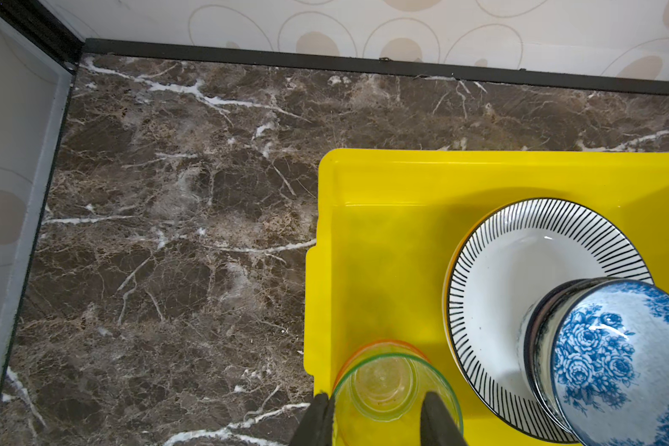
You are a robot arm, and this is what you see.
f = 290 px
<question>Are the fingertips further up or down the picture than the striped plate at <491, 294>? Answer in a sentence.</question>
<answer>The fingertips are further down in the picture.</answer>
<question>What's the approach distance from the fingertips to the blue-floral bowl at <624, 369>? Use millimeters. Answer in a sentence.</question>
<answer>Projected onto the approach axis, the distance from the fingertips to the blue-floral bowl at <624, 369> comes to 105 millimeters.</answer>
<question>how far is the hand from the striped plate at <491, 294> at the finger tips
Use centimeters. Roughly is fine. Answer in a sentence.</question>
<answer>The striped plate at <491, 294> sits 22 centimeters from the gripper's fingertips.</answer>
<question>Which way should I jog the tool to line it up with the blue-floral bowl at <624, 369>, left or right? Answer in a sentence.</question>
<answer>The blue-floral bowl at <624, 369> lies to the gripper's right.</answer>
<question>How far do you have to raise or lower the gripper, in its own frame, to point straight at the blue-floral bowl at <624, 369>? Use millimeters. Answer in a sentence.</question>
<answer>The gripper's vertical error to the blue-floral bowl at <624, 369>, expressed in its own frame, is 100 millimeters down.</answer>
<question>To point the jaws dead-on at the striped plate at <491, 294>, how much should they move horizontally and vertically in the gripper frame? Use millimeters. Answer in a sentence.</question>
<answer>In the tool frame, pointing the fingers straight at the striped plate at <491, 294> calls for a shift of 119 millimeters right and 77 millimeters down.</answer>
